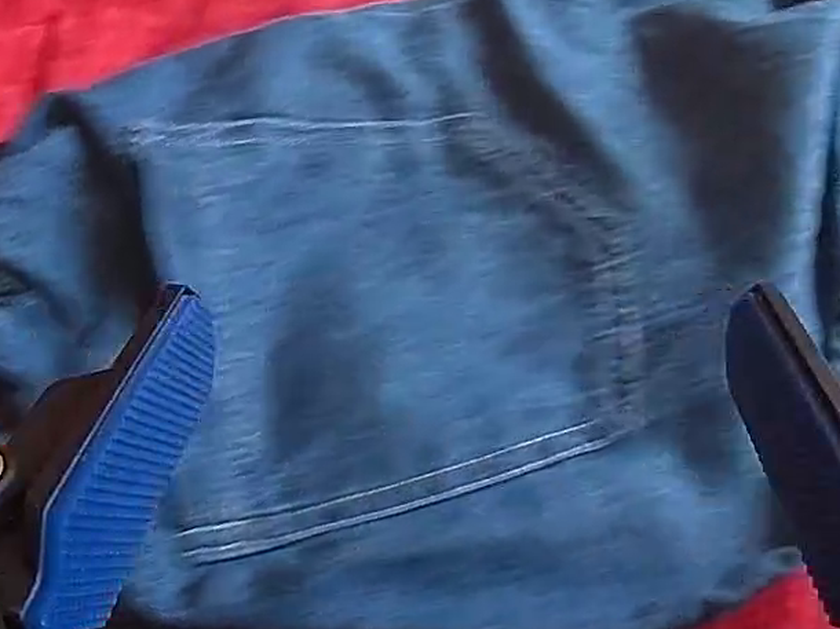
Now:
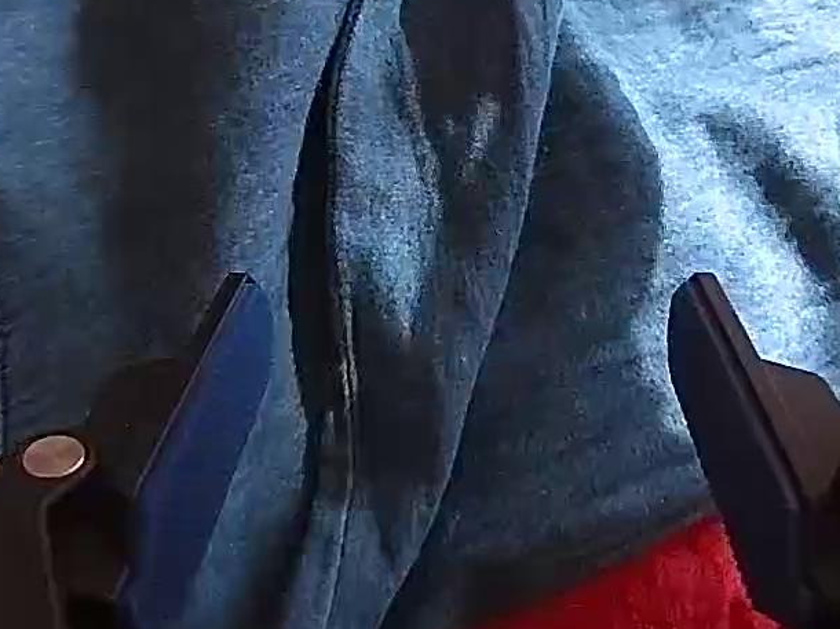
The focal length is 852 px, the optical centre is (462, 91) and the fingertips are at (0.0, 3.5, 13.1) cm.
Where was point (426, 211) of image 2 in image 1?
out of view
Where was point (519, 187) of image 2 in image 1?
out of view
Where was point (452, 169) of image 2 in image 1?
out of view
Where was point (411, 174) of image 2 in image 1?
out of view
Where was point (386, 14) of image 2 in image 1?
out of view
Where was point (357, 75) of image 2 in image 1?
out of view
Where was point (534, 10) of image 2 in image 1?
out of view
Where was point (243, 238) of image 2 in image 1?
[794, 206]
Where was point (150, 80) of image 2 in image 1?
[717, 105]
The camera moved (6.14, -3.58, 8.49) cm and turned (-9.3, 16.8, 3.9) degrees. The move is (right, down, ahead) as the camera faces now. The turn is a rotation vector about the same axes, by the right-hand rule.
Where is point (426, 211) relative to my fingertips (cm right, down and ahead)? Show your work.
Match in image 1: out of view, so can't triangulate
Depth by eye: about 16.2 cm
Right of the camera = (x - centre x) * depth / focal length = (426 - 462) * 16.2 / 852 = -0.7 cm
Down from the camera = (y - centre y) * depth / focal length = (211 - 91) * 16.2 / 852 = 2.3 cm
Offset = (right, down, depth) - fingertips = (-0.7, 2.3, 16.2) - (0.0, 3.5, 13.1) = (-0.7, -1.2, 3.1) cm
Between the fingers? no
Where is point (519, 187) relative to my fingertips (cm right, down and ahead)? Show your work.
Match in image 1: out of view, so can't triangulate
Depth by eye: about 16.5 cm
Right of the camera = (x - centre x) * depth / focal length = (519 - 462) * 16.5 / 852 = 1.1 cm
Down from the camera = (y - centre y) * depth / focal length = (187 - 91) * 16.5 / 852 = 1.9 cm
Offset = (right, down, depth) - fingertips = (1.1, 1.9, 16.5) - (0.0, 3.5, 13.1) = (1.1, -1.6, 3.4) cm
Between the fingers? no
